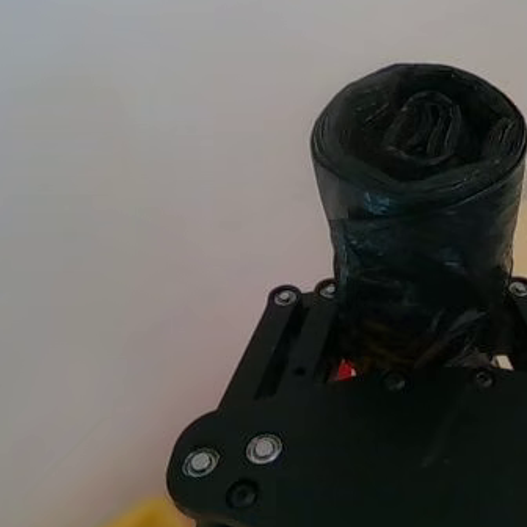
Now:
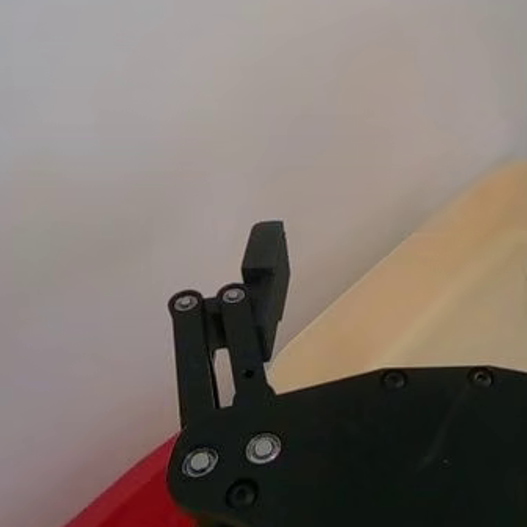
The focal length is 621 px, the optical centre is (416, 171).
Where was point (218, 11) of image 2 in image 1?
out of view
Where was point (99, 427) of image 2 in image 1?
hidden
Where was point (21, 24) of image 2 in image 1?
out of view
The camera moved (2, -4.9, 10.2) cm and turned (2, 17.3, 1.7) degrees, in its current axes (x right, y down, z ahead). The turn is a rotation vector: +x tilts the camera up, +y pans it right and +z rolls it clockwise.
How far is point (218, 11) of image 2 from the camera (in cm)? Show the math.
Match in image 1: out of view, so can't triangulate
Estimated depth ≈ 38.2 cm
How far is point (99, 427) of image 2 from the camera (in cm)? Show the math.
Match in image 1: hidden, so can't triangulate
Estimated depth ≈ 36.5 cm
